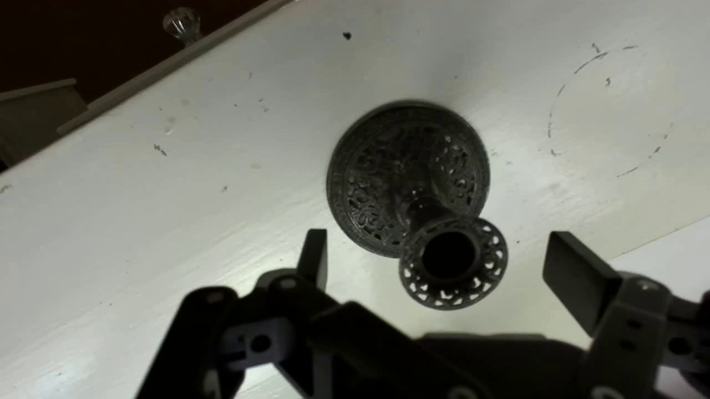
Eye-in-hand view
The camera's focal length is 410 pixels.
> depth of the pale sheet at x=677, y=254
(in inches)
10.7 in
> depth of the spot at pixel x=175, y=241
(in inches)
9.3 in
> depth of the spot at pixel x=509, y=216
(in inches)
9.8 in
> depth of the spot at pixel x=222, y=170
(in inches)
8.7 in
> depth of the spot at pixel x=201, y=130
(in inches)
8.4 in
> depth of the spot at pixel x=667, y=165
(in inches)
9.6 in
